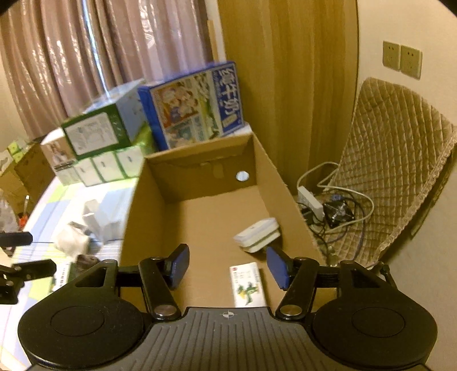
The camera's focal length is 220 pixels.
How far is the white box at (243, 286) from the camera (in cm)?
30.5
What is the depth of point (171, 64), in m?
1.24
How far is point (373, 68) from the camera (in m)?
0.52
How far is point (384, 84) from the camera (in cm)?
46.5
